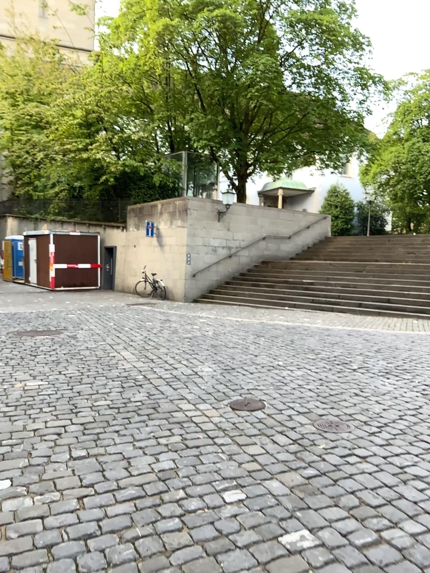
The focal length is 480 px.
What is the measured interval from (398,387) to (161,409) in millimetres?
2350

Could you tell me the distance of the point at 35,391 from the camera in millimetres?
4457

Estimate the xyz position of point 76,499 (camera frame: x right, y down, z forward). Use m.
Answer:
(-0.73, 1.12, 2.50)

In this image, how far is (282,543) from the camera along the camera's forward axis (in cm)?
212

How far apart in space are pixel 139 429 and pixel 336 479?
4.82 feet

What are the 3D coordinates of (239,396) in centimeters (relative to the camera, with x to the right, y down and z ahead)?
(22, 103, 442)

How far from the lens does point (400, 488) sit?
2.64m

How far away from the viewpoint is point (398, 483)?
8.85 feet

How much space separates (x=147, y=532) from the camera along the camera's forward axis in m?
2.20

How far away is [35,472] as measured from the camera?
9.20ft

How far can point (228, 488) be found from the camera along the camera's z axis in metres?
2.62

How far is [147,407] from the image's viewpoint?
159 inches

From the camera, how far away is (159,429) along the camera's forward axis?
352cm

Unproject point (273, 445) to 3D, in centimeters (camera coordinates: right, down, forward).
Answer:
(39, 109, 325)
